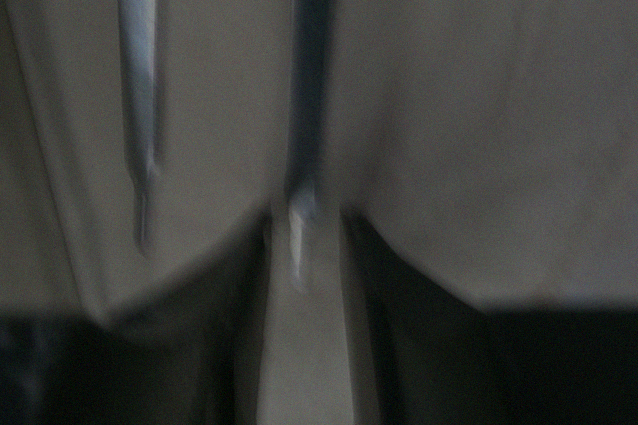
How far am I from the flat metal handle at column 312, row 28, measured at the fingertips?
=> approximately 2.2 in
